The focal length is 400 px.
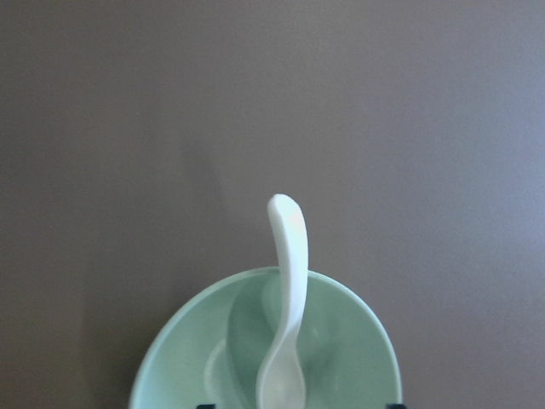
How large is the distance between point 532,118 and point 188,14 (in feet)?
0.90

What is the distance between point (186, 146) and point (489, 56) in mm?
245

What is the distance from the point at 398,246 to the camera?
27.2 centimetres

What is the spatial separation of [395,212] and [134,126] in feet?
0.59

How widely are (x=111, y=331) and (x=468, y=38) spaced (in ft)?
1.06

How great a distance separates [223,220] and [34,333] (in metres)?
0.12

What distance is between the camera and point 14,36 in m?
0.22

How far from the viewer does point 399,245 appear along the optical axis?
27.3cm

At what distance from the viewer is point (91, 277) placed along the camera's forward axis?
0.22 m

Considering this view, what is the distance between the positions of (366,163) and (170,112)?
0.13 meters

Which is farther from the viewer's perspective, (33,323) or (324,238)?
(324,238)

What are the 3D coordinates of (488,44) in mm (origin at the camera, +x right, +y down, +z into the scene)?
(169, -127, 309)

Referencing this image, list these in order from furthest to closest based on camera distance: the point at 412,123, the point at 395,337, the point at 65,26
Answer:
the point at 412,123, the point at 395,337, the point at 65,26

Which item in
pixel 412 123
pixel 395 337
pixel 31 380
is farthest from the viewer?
pixel 412 123

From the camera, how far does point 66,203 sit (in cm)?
22.4

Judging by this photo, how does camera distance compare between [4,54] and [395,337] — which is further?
[395,337]

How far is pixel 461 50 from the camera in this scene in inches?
11.83

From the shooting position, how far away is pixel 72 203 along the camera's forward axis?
225 mm

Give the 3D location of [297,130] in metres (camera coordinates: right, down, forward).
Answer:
(0.016, -0.050, 0.262)

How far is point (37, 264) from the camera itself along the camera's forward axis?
21.7 cm

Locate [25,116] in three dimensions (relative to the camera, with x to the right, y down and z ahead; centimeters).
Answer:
(-13.9, -5.1, 22.2)

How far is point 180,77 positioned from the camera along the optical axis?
9.69 inches
